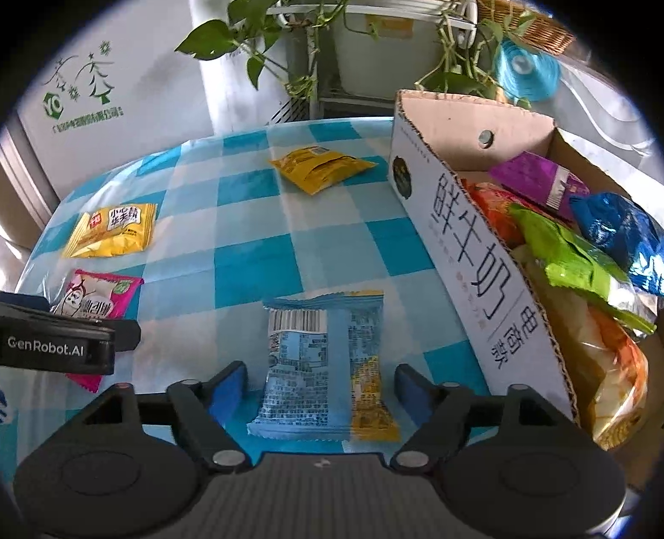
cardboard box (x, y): x=493, y=266
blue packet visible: Yes
